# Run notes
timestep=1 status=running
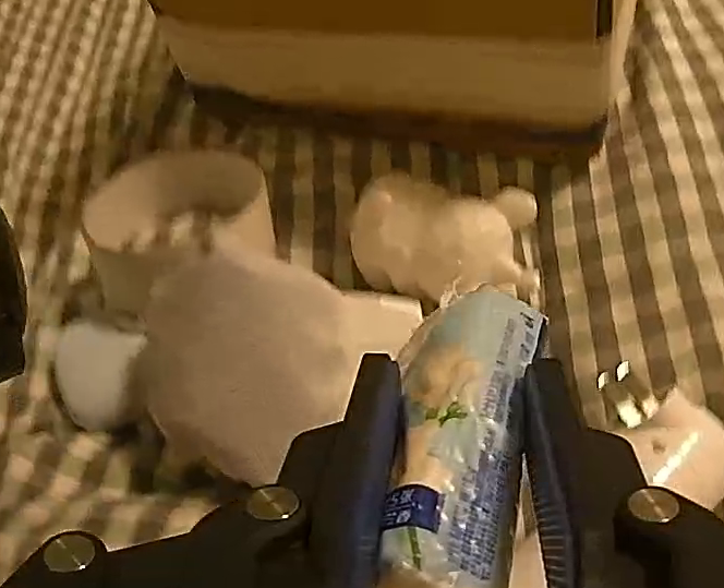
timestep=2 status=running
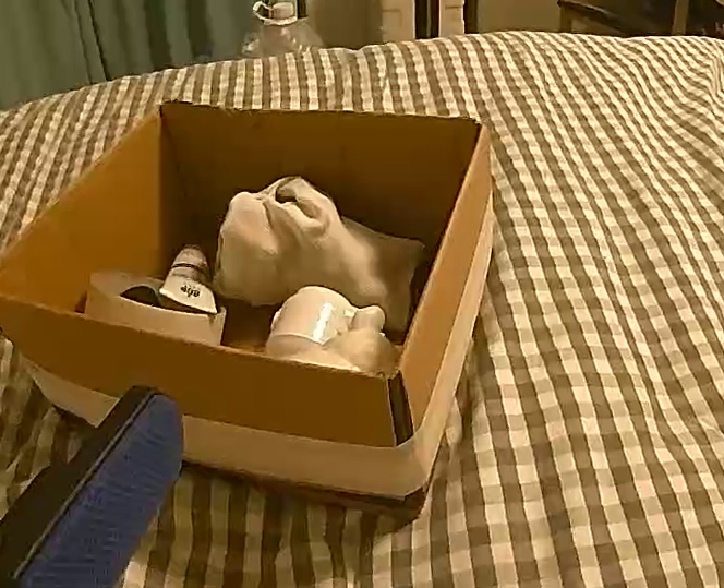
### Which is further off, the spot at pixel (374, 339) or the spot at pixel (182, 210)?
The spot at pixel (182, 210) is the more distant one.

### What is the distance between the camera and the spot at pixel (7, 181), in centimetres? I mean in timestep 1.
37.7 centimeters from the camera.

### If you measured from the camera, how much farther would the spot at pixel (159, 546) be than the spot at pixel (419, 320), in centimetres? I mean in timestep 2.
The spot at pixel (159, 546) is 4.6 centimeters farther back.

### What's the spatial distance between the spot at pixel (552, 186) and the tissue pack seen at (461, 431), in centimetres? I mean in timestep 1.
Roughly 21.5 centimeters.

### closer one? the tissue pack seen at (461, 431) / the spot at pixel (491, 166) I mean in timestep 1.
Closer: the tissue pack seen at (461, 431)

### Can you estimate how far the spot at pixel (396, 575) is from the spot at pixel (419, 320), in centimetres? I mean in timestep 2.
It's about 12.5 centimeters.

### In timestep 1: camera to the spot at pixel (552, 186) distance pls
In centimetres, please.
It's 28.8 centimeters away.

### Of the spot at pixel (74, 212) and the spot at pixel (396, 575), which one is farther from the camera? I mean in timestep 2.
The spot at pixel (74, 212) is more distant.

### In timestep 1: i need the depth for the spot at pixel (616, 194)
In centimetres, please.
It's about 27.2 centimeters away.

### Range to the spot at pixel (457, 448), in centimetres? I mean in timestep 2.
Its depth is about 32.9 centimeters.

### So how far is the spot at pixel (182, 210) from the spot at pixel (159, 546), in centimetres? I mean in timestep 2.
They're about 23.7 centimeters apart.

